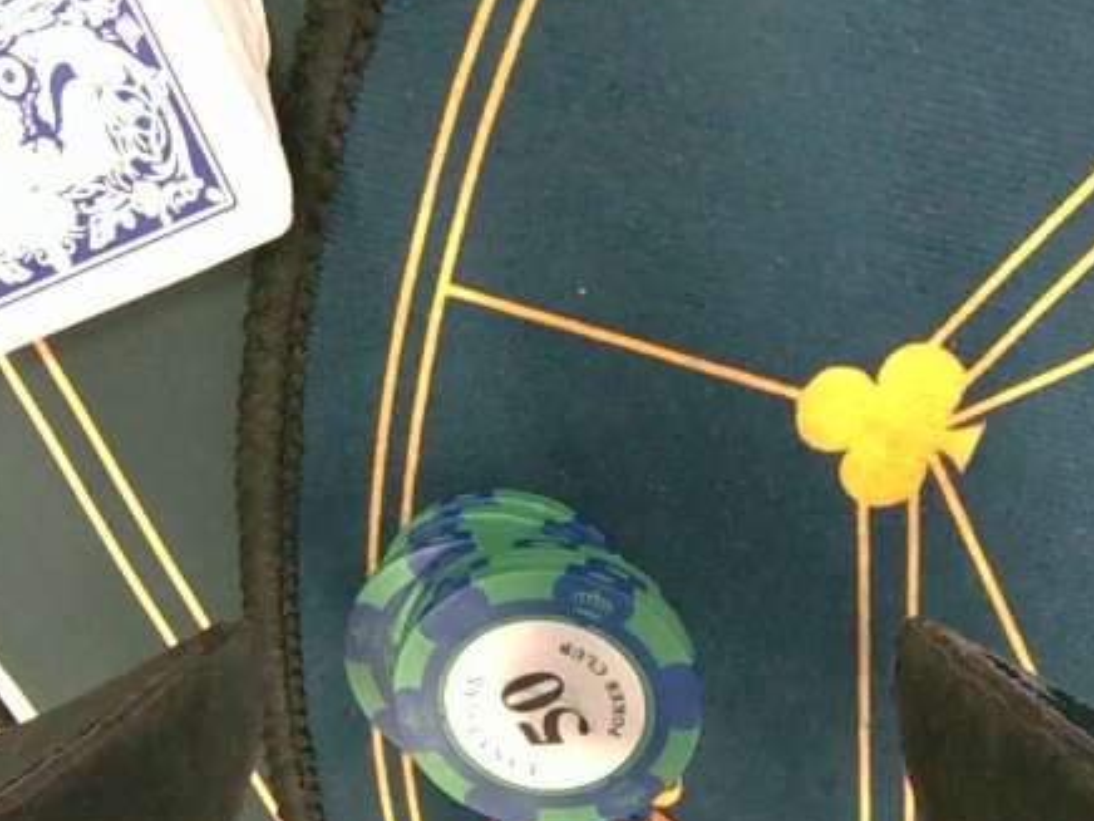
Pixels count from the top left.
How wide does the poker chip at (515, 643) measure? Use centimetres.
~4.9 cm
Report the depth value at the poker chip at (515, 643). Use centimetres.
~13.7 cm
